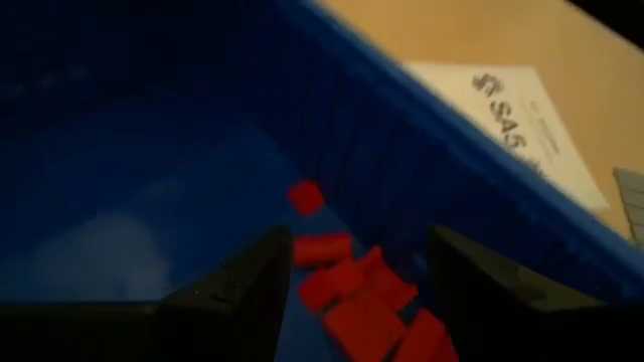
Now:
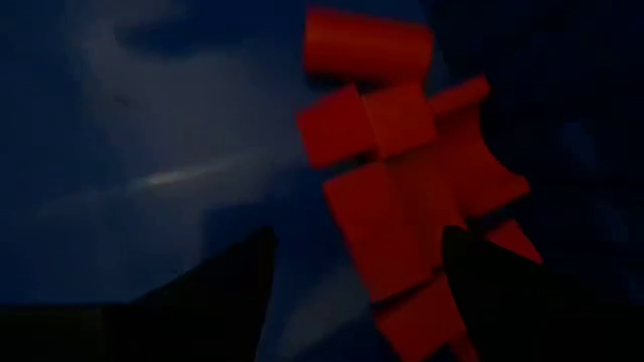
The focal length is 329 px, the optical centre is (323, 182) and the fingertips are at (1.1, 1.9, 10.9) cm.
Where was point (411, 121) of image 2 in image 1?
[351, 275]
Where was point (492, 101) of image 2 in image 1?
[386, 252]
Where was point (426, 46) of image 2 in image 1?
[348, 240]
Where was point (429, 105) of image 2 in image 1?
[357, 265]
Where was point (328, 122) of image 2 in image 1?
[313, 287]
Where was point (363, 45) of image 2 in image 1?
[322, 248]
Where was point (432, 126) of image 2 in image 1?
[361, 274]
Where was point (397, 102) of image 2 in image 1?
[343, 269]
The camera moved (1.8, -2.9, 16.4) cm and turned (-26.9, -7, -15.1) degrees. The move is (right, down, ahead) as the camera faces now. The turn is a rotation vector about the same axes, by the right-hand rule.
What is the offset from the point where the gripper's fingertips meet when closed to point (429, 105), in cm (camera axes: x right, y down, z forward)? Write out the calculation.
Match in image 1: (357, 265)
Lens distortion: small, but the shift is too small to rely on once the turn is undone
Depth by eye ≈ 15.8 cm
Right of the camera = (x − centre x) × depth / focal length = (429 − 323) × 15.8 / 329 = 5.1 cm
Down from the camera = (y − centre y) × depth / focal length = (105 − 182) × 15.8 / 329 = -3.7 cm
From the fingertips = (right, down, depth) − fingertips = (5.1, -3.7, 15.8) − (1.1, 1.9, 10.9) = (4.0, -5.6, 4.9) cm
Between the fingers? no
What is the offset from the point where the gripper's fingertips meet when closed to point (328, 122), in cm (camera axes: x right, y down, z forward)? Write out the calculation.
Match in image 1: (313, 287)
Lens distortion: small, but the shift is too small to rely on once the turn is undone
Depth by eye ≈ 15.6 cm
Right of the camera = (x − centre x) × depth / focal length = (328 − 323) × 15.6 / 329 = 0.2 cm
Down from the camera = (y − centre y) × depth / focal length = (122 − 182) × 15.6 / 329 = -2.8 cm
From the fingertips = (right, down, depth) − fingertips = (0.2, -2.8, 15.6) − (1.1, 1.9, 10.9) = (-0.9, -4.7, 4.7) cm
Between the fingers? no
